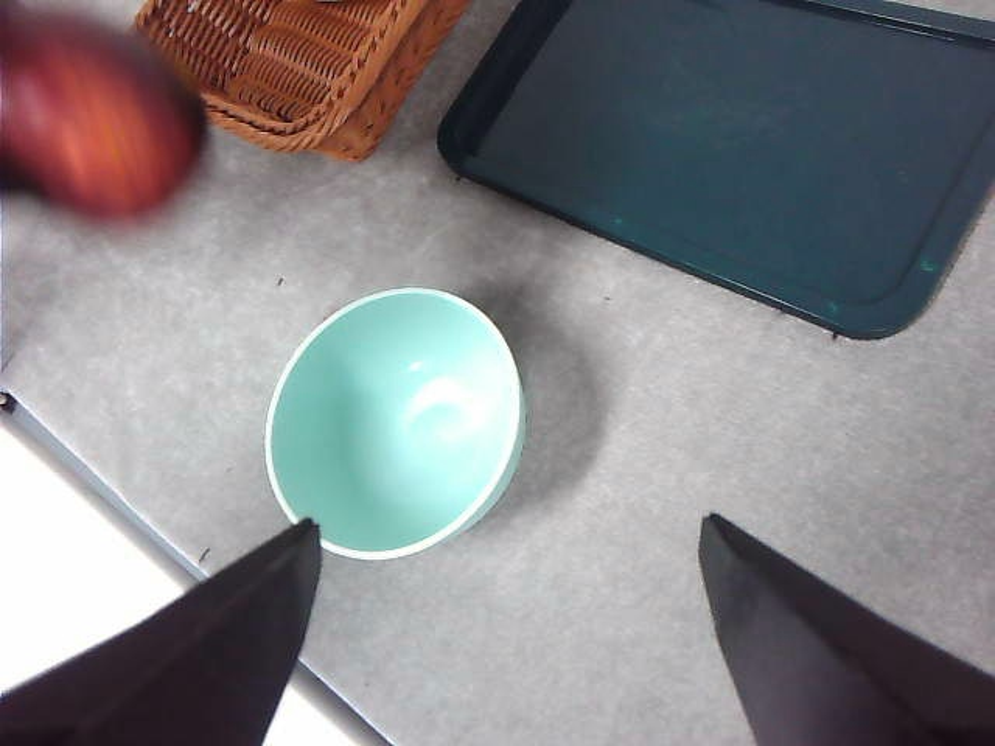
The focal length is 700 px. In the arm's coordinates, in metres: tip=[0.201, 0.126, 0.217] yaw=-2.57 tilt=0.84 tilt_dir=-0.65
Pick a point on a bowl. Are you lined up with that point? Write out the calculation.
Bowl: pixel (397, 421)
Where the gripper would land if lowered vertically: (673, 617)
Offset right in the image ~ -0.121 m
Offset up in the image ~ 0.090 m
Image right, in the arm's axes = (cos(yaw), sin(yaw)) = (cos(-2.57), sin(-2.57)) = (-0.841, -0.541)
Image up, in the arm's axes = (-sin(yaw), cos(yaw)) = (0.541, -0.841)
Move = offset right * image right + offset up * image up = -0.121 * (-0.841, -0.541) + 0.090 * (0.541, -0.841) = (0.150, -0.010) m
Goal = tip + move = (0.201, 0.126) + (0.150, -0.010) = (0.351, 0.116) m
Length of the move = sqrt(0.150**2 + (-0.010)**2) = 0.150 m
Lined up (within 0.02 m)? 0.150 >= 0.02, so no
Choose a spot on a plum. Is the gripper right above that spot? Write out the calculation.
Plum: pixel (86, 117)
Where the gripper would land if lowered vertically: (673, 617)
Offset right in the image ~ -0.097 m
Offset up in the image ~ 0.098 m
Image right, in the arm's axes = (cos(yaw), sin(yaw)) = (cos(-2.57), sin(-2.57)) = (-0.841, -0.541)
Image up, in the arm's axes = (-sin(yaw), cos(yaw)) = (0.541, -0.841)
Move = offset right * image right + offset up * image up = -0.097 * (-0.841, -0.541) + 0.098 * (0.541, -0.841) = (0.135, -0.030) m
Goal = tip + move = (0.201, 0.126) + (0.135, -0.030) = (0.336, 0.096) m
Length of the move = sqrt(0.135**2 + (-0.030)**2) = 0.138 m
Lined up (within 0.02 m)? 0.138 >= 0.02, so no
